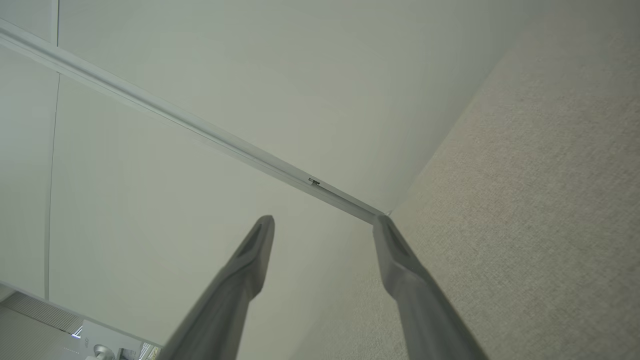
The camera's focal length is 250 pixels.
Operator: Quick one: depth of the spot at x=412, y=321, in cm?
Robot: 7cm.
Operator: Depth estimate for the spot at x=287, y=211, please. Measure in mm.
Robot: The camera is 799mm from the spot at x=287, y=211.
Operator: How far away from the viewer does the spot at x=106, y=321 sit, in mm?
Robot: Somewhere near 1027mm.
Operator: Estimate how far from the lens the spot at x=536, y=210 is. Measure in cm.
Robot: The camera is 20cm from the spot at x=536, y=210.
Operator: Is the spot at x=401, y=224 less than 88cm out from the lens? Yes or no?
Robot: Yes
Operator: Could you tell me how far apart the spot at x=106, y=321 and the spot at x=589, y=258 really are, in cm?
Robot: About 149cm, straight-line.
